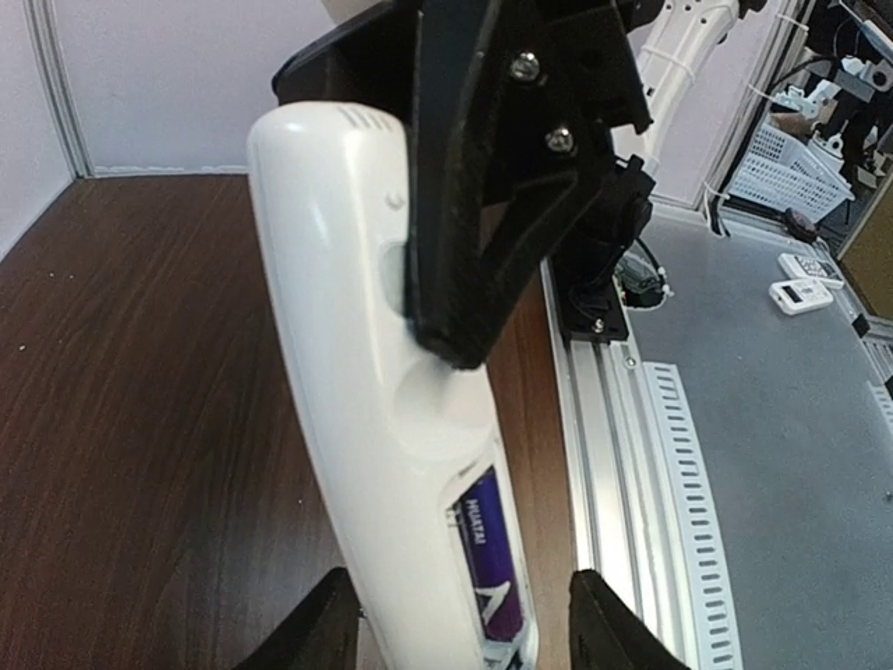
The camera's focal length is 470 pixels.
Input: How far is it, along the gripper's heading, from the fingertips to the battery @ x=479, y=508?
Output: ~0.2 in
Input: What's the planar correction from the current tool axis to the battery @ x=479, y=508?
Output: right by 0.1 in, up by 0.8 in
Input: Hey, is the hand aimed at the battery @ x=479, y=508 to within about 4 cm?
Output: yes
